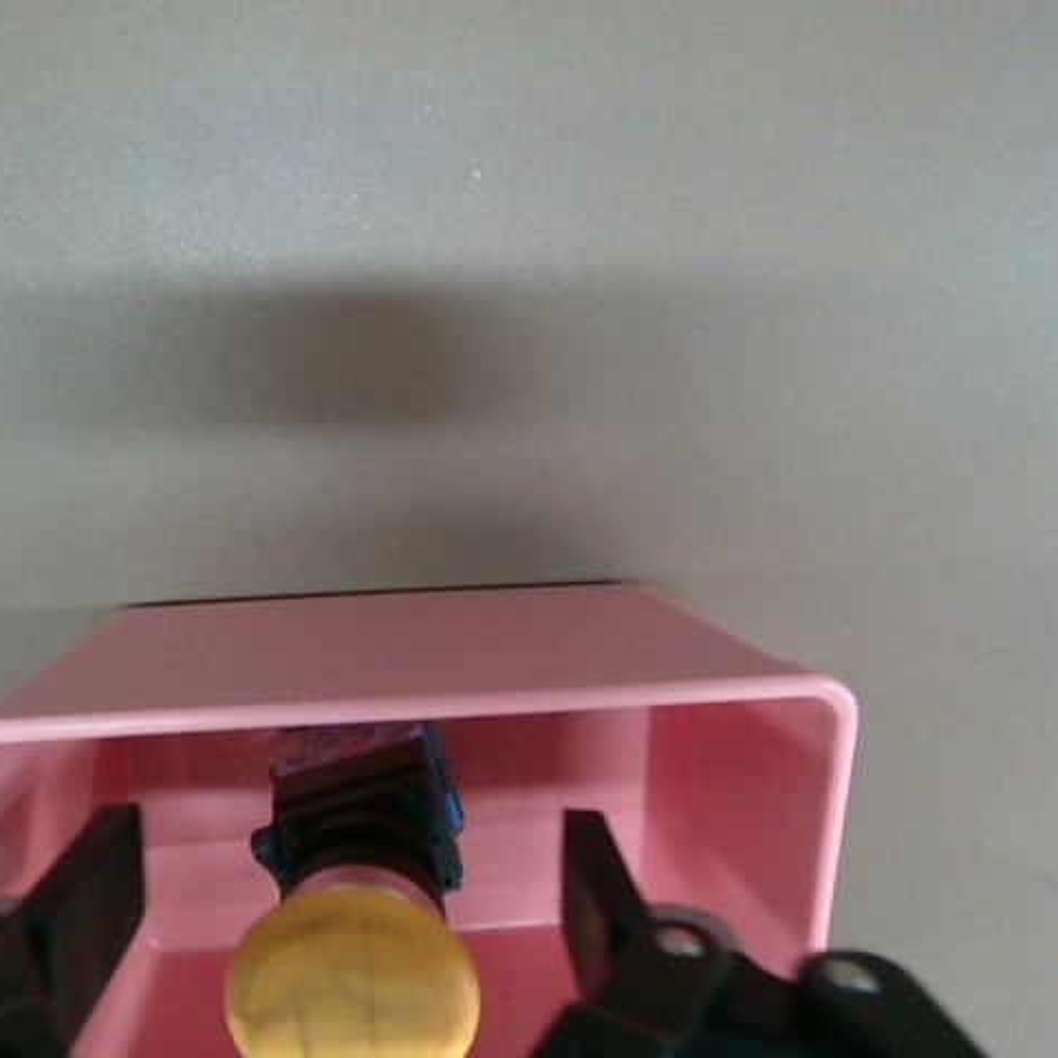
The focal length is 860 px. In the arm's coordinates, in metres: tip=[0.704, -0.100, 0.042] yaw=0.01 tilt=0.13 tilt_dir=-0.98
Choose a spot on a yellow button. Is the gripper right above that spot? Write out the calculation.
Yellow button: at (353, 970)
Spot straight below the gripper: (359, 842)
Offset right in the image ≈ -0.001 m
Offset up in the image ≈ 0.006 m (measured parallel to the ground, though from here the point appears below the landing spot)
Image right, in the arm's axes = (cos(yaw), sin(yaw)) = (cos(0.01), sin(0.01)) = (1.000, 0.010)
Image up, in the arm's axes = (-sin(yaw), cos(yaw)) = (-0.010, 1.000)
Move = offset right × image right + offset up × image up = -0.001 × (1.000, 0.010) + 0.006 × (-0.010, 1.000) = (-0.001, 0.006) m
New position = tip + move = (0.704, -0.100) + (-0.001, 0.006) = (0.703, -0.094) m
Length of the move = √((-0.001)² + 0.006²) = 0.006 m
Lined up (within 0.02 m)? 0.006 < 0.02, so yes
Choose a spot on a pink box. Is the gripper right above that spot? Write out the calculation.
Pink box: at (574, 695)
Spot straight below the gripper: (359, 842)
Offset right in the image ≈ 0.033 m
Offset up in the image ≈ 0.041 m
Image right, in the arm's axes = (cos(yaw), sin(yaw)) = (cos(0.01), sin(0.01)) = (1.000, 0.010)
Image up, in the arm's axes = (-sin(yaw), cos(yaw)) = (-0.010, 1.000)
Move = offset right × image right + offset up × image up = 0.033 × (1.000, 0.010) + 0.041 × (-0.010, 1.000) = (0.033, 0.041) m
New position = tip + move = (0.704, -0.100) + (0.033, 0.041) = (0.737, -0.059) m
Length of the move = √(0.033² + 0.041²) = 0.053 m
Lined up (within 0.02 m)? 0.053 ≥ 0.02, so no
